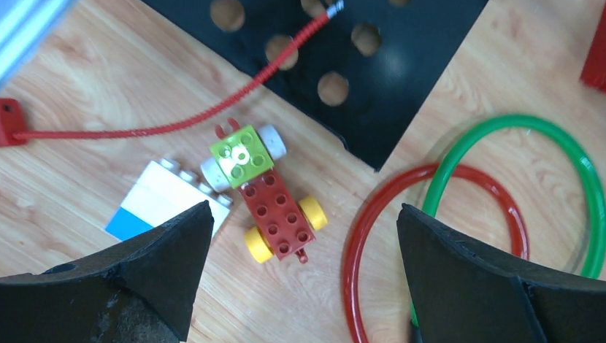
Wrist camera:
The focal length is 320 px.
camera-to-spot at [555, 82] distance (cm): 28.9
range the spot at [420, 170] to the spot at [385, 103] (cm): 7.4
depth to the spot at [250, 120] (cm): 25.6
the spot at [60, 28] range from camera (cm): 23.8
